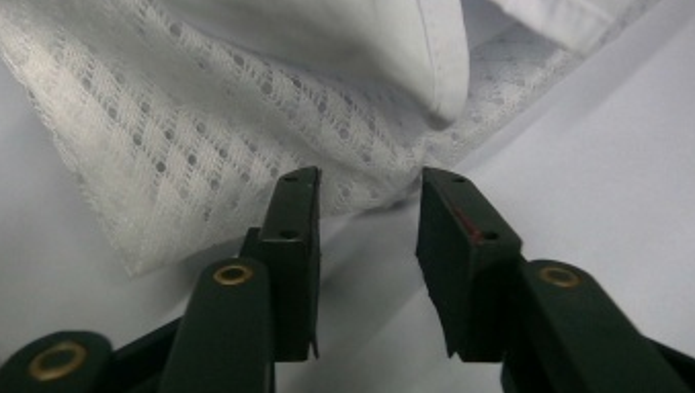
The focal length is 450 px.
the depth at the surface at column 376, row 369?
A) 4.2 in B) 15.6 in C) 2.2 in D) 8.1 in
A) 4.2 in
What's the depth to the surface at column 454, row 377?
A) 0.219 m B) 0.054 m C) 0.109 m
C) 0.109 m
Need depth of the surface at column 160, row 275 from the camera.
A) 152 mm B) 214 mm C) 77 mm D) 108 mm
D) 108 mm
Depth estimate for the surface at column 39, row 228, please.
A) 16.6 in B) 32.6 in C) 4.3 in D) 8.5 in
C) 4.3 in
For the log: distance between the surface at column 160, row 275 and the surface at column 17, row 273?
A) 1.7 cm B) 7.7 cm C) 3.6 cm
C) 3.6 cm
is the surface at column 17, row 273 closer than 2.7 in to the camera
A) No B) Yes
A) No
